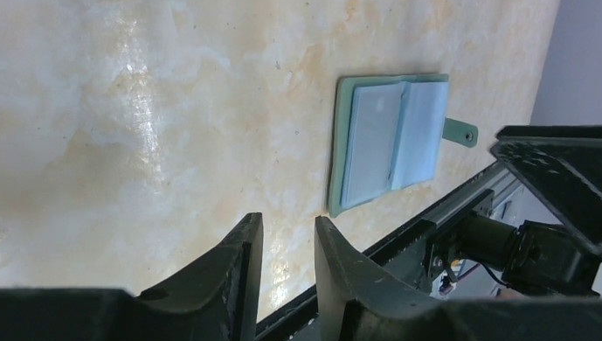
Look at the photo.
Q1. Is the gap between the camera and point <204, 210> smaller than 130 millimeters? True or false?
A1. false

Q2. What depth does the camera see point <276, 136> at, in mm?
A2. ~232 millimeters

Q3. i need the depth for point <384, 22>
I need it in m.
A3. ~0.280 meters

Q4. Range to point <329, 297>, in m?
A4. ~0.092 meters

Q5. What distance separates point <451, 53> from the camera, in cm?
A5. ~37.3 centimeters

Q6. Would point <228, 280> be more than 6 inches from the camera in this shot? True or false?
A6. false

